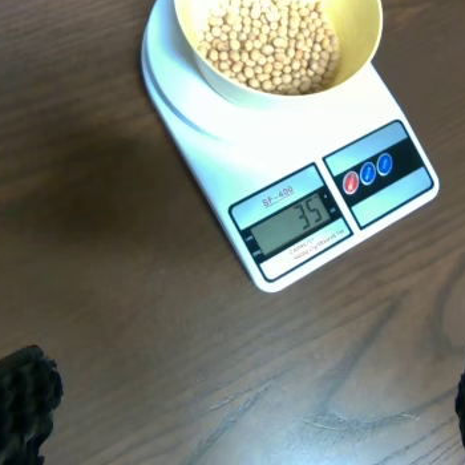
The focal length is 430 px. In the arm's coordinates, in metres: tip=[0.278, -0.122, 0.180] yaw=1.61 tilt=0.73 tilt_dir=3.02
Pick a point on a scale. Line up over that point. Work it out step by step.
Scale: pixel (311, 177)
Spot straight below the gripper: (219, 353)
Gap right in the picture ≈ 0.055 m
Gap up in the picture ≈ 0.113 m
Picture right, in the arm's axes = (cos(yaw), sin(yaw)) = (cos(1.61), sin(1.61)) = (-0.039, 0.999)
Picture up, in the arm's axes = (-sin(yaw), cos(yaw)) = (-0.999, -0.039)
Move = gap right × picture right + gap up × picture up = 0.055 × (-0.039, 0.999) + 0.113 × (-0.999, -0.039) = (-0.115, 0.051) m
Target = tip + move = (0.278, -0.122) + (-0.115, 0.051) = (0.163, -0.071) m
Length of the move = √((-0.115)² + 0.051²) = 0.126 m
Already lined up (within 0.02 m)? 0.126 ≥ 0.02, so no
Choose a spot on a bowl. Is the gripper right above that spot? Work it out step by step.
Bowl: pixel (354, 12)
Spot straight below the gripper: (219, 353)
Gap right in the picture ≈ 0.072 m
Gap up in the picture ≈ 0.207 m
Picture right, in the arm's axes = (cos(yaw), sin(yaw)) = (cos(1.61), sin(1.61)) = (-0.039, 0.999)
Picture up, in the arm's axes = (-sin(yaw), cos(yaw)) = (-0.999, -0.039)
Move = gap right × picture right + gap up × picture up = 0.072 × (-0.039, 0.999) + 0.207 × (-0.999, -0.039) = (-0.210, 0.064) m
Target = tip + move = (0.278, -0.122) + (-0.210, 0.064) = (0.068, -0.058) m
Length of the move = √((-0.210)² + 0.064²) = 0.220 m
Lined up (within 0.02 m)? 0.220 ≥ 0.02, so no
